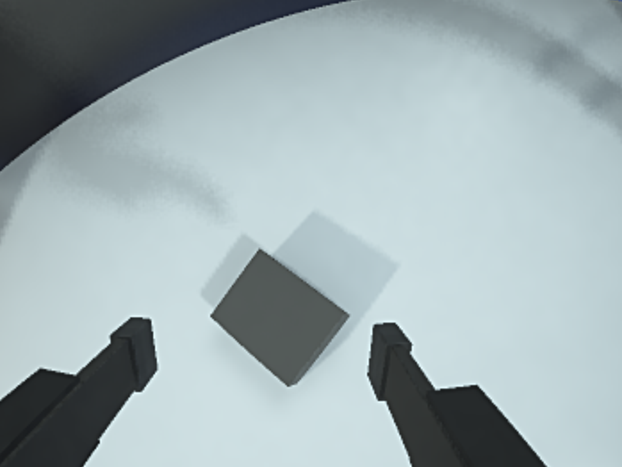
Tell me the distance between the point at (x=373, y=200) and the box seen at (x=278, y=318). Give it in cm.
13.4 cm

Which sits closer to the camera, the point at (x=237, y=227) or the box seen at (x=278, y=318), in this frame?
the box seen at (x=278, y=318)

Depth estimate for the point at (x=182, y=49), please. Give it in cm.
53.1 cm

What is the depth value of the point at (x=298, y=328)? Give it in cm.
24.9 cm

